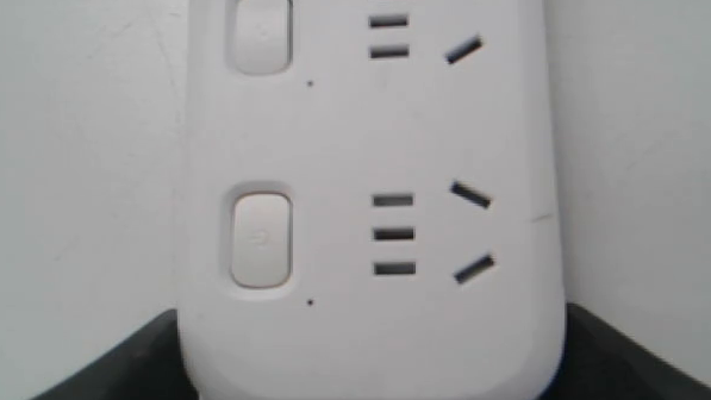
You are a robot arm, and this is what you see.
Q1. The power strip at (368, 137) is the target. How far do I shift sideways and vertically to align? In m, please.
A1. About 0.001 meters to the left and 0.049 meters up.

